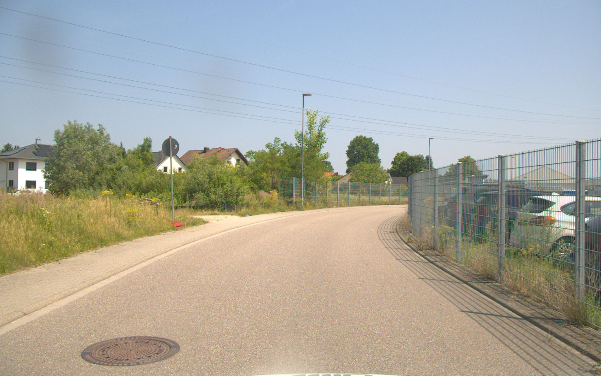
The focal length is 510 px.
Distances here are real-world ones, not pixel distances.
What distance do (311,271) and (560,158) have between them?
4.67 metres

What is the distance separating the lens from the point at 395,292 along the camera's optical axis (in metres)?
7.60

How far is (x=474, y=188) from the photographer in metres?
10.2

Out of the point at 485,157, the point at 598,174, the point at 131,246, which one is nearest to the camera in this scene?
the point at 598,174

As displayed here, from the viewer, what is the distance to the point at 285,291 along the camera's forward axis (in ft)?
24.2

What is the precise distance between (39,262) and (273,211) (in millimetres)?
21113

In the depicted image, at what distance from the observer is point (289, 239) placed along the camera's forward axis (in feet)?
48.9

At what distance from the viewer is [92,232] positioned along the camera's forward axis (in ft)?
38.5

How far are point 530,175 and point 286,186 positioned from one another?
28273 mm

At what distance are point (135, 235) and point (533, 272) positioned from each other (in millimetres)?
9815

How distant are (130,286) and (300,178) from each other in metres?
28.2

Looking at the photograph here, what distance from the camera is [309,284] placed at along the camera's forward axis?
8.06m

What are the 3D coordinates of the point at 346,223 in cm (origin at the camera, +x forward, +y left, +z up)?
(2263, -202, -149)

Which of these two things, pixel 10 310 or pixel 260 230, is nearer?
pixel 10 310

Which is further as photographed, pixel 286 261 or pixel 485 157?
pixel 286 261

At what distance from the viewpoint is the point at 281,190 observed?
34939 millimetres

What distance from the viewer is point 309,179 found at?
36.8m

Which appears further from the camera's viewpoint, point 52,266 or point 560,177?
point 52,266

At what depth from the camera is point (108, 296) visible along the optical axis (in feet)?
22.6

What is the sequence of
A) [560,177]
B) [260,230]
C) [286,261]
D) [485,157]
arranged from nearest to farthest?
1. [560,177]
2. [485,157]
3. [286,261]
4. [260,230]

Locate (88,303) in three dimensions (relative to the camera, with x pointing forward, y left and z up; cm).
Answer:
(642, 266, -138)

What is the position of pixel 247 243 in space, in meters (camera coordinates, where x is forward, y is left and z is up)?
(13.58, 1.42, -1.42)

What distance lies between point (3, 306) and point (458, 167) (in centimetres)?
890
